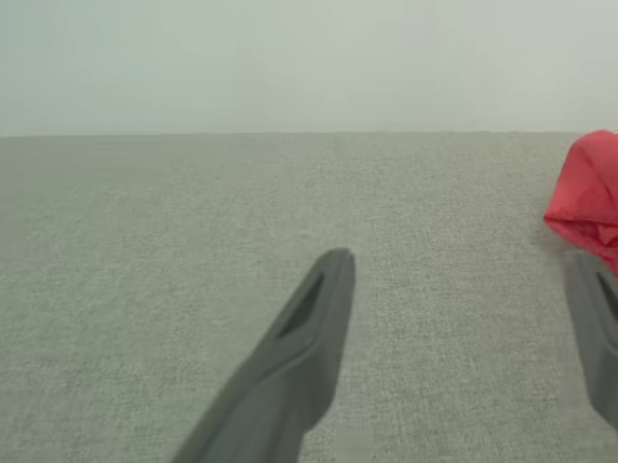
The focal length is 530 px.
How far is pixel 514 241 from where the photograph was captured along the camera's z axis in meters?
0.28

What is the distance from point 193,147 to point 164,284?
6.54 inches

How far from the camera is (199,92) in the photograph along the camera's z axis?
1.999 feet

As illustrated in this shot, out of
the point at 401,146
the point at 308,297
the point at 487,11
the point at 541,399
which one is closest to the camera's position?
the point at 308,297

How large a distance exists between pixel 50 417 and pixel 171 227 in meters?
0.12

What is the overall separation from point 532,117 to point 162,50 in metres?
0.42

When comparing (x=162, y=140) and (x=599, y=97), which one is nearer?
(x=162, y=140)

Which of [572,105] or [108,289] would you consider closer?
[108,289]

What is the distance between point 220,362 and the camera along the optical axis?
232 mm

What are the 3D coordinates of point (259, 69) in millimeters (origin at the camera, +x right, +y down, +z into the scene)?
(-49, -175, 595)

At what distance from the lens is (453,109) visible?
2.010 feet

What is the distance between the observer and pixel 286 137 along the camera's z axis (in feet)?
1.41

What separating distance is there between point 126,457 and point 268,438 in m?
0.15

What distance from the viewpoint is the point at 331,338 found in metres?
0.09

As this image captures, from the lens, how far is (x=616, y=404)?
0.07 metres

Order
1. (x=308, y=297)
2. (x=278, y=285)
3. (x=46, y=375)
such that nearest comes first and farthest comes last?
(x=308, y=297), (x=46, y=375), (x=278, y=285)

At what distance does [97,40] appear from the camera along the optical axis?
58.3 cm

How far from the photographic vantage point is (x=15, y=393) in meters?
0.23

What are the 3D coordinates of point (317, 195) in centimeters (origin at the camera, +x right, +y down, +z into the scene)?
(0.6, -2.3, 33.9)

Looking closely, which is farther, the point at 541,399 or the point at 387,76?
the point at 387,76

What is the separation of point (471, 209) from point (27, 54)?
1.609 feet

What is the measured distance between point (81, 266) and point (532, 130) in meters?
0.53

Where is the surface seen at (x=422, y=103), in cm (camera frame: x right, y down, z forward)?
(13.3, -15.4, 60.9)
